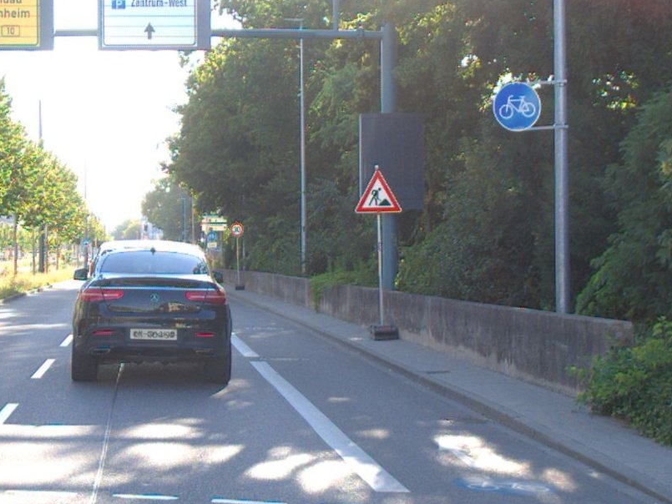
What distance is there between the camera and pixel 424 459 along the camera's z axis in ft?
36.6

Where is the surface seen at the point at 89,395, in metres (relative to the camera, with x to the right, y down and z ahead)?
(-2.81, 1.57, 15.27)

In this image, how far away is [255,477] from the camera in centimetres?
984

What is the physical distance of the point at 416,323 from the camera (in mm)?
23308

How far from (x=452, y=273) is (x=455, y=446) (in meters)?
12.0

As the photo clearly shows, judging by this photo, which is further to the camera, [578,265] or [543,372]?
[578,265]

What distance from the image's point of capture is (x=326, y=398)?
15.7 metres

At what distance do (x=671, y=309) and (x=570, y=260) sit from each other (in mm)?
4689

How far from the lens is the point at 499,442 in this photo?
12443 millimetres

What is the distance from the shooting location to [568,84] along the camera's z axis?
20.2m

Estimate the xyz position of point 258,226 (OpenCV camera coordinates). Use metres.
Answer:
(-3.67, -1.15, 63.54)

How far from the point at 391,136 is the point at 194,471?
18670 mm

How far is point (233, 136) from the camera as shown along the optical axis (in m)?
55.3

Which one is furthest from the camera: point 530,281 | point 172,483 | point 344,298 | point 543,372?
point 344,298

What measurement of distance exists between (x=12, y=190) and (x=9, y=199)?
18.8 inches

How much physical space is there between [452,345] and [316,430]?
8182 millimetres

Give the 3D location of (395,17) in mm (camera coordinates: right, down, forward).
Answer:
(1108, -4292, 26220)

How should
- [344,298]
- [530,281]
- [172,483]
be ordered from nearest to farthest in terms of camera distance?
[172,483], [530,281], [344,298]

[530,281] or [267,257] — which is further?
[267,257]

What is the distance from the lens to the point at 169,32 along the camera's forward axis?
27572 mm

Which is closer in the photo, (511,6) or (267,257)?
(511,6)

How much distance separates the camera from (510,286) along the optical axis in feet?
74.8

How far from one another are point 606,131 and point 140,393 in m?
7.69
